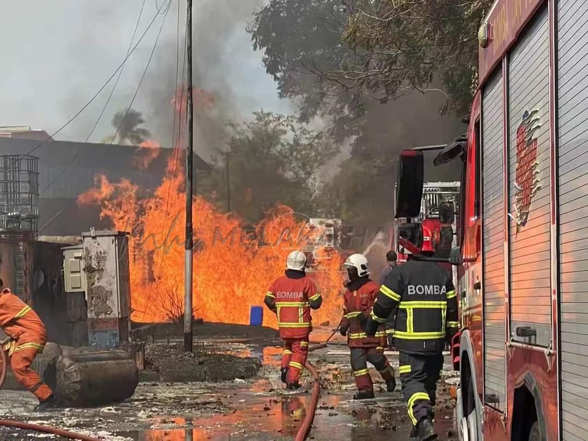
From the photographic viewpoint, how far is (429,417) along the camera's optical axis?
20.0 ft

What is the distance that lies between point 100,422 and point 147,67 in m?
19.9

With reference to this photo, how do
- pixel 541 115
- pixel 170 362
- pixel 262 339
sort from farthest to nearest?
pixel 262 339 > pixel 170 362 > pixel 541 115

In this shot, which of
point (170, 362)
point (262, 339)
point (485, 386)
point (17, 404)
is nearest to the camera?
point (485, 386)

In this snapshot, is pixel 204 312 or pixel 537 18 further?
pixel 204 312

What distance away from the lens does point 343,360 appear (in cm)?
1423

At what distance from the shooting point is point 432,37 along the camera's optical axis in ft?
49.4

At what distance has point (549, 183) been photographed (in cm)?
288

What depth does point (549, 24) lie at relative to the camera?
290cm

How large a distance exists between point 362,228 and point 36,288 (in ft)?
40.3

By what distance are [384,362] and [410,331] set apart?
358cm

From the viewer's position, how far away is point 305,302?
10.2 metres

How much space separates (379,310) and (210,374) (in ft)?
19.7

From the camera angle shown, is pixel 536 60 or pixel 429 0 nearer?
pixel 536 60

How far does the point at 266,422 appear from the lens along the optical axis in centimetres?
801

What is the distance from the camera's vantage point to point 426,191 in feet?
56.0

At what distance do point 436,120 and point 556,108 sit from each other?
2269 cm

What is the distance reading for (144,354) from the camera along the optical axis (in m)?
12.2

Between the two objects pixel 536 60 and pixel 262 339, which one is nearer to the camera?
pixel 536 60

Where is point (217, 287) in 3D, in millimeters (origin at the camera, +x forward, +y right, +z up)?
(24453, -2151, -1876)

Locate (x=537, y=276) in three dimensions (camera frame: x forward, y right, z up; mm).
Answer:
(3064, 857, -197)

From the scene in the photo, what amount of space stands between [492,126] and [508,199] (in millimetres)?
622

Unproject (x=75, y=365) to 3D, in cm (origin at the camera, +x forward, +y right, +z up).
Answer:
(906, -227, -151)
